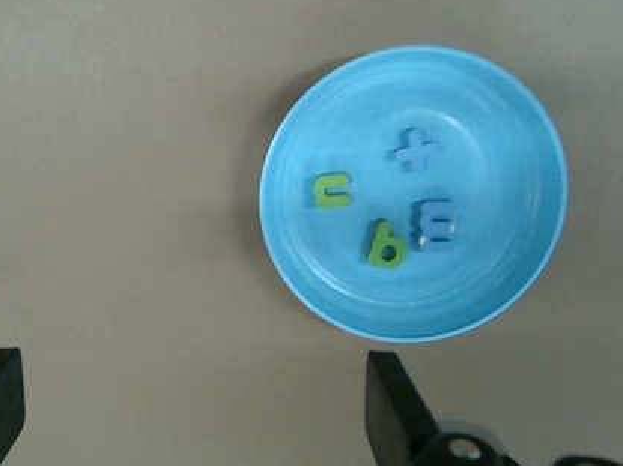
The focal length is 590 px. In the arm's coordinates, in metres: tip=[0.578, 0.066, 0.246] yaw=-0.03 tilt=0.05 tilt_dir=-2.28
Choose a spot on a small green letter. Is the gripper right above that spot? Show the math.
Small green letter: at (327, 181)
Going straight down, the gripper lands at: (226, 208)
Offset right in the picture ≈ 0.068 m
Offset up in the picture ≈ 0.020 m
Picture right, in the arm's axes = (cos(yaw), sin(yaw)) = (cos(-0.03), sin(-0.03)) = (1.000, -0.030)
Picture up, in the arm's axes = (-sin(yaw), cos(yaw)) = (0.030, 1.000)
Move = offset right * picture right + offset up * picture up = 0.068 * (1.000, -0.030) + 0.020 * (0.030, 1.000) = (0.069, 0.018) m
New position = tip + move = (0.578, 0.066) + (0.069, 0.018) = (0.647, 0.084) m
Length of the move = sqrt(0.069^2 + 0.018^2) = 0.071 m
Lined up (within 0.02 m)? 0.071 >= 0.02, so no
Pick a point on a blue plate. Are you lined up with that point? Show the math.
Blue plate: at (414, 187)
Going straight down, the gripper lands at: (226, 208)
Offset right in the picture ≈ 0.130 m
Offset up in the picture ≈ 0.014 m
Picture right, in the arm's axes = (cos(yaw), sin(yaw)) = (cos(-0.03), sin(-0.03)) = (1.000, -0.030)
Picture up, in the arm's axes = (-sin(yaw), cos(yaw)) = (0.030, 1.000)
Move = offset right * picture right + offset up * picture up = 0.130 * (1.000, -0.030) + 0.014 * (0.030, 1.000) = (0.130, 0.010) m
New position = tip + move = (0.578, 0.066) + (0.130, 0.010) = (0.708, 0.076) m
Length of the move = sqrt(0.130^2 + 0.010^2) = 0.130 m
Lined up (within 0.02 m)? 0.130 >= 0.02, so no
